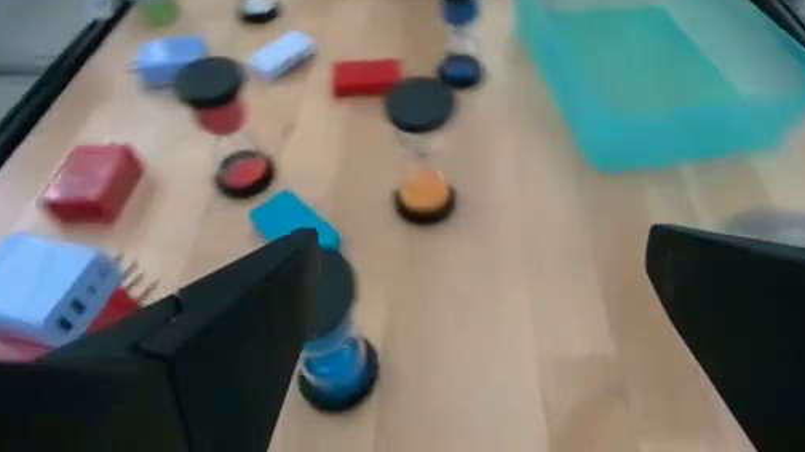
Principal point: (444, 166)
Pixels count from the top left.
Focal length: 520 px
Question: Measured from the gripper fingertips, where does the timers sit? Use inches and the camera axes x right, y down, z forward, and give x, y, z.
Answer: (-1.0, -1.0, 9.0)

